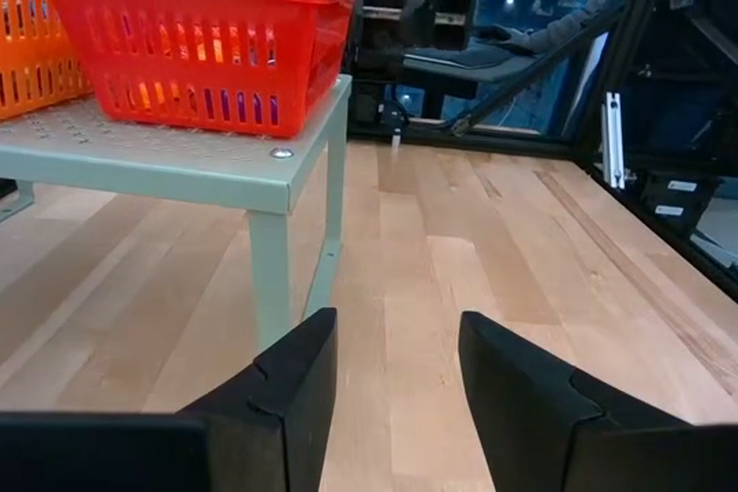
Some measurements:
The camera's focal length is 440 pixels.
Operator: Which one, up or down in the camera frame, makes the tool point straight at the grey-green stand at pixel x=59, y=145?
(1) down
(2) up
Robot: 2
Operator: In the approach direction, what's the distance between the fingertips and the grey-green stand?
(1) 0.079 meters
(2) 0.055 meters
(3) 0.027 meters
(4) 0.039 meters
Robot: 1
